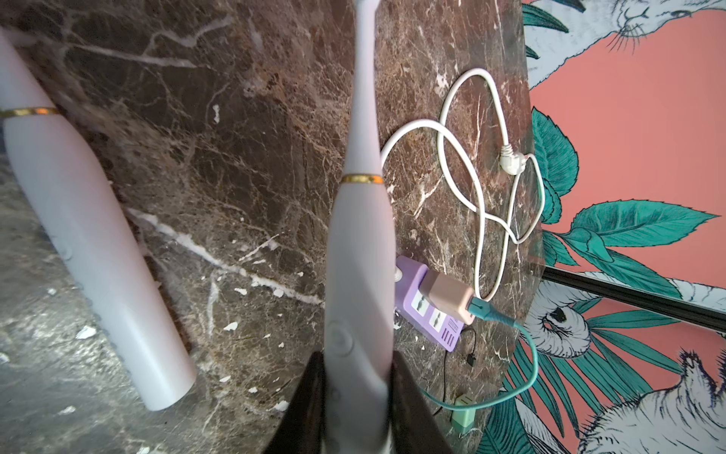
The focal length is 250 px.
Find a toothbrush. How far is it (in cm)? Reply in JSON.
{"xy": [361, 240], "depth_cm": 7.2}
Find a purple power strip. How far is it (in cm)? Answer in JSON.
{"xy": [432, 322], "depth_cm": 29.3}
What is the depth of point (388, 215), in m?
0.076
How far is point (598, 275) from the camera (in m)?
0.737
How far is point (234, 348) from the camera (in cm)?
17.4
